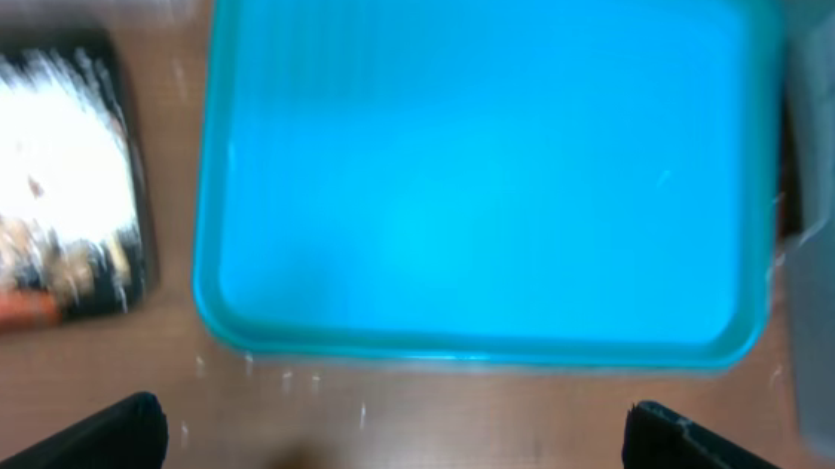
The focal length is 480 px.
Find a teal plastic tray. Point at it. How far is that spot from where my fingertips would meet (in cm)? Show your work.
Where the fingertips would meet: pixel (391, 420), depth ≈ 9.5 cm
Teal plastic tray: pixel (489, 161), depth ≈ 34.7 cm
Ahead = object depth − fingertip depth = 34.7 − 9.5 = 25.2 cm
Right of the fingertips ≈ 6.8 cm
Down from the fingertips ≈ -9.7 cm
Total distance = √(ahead² + right² + down²) = √(25.2² + 6.8² + (-9.7)²) = 27.8 cm
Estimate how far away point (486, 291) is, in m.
0.344
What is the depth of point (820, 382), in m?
0.352
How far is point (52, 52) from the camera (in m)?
0.317
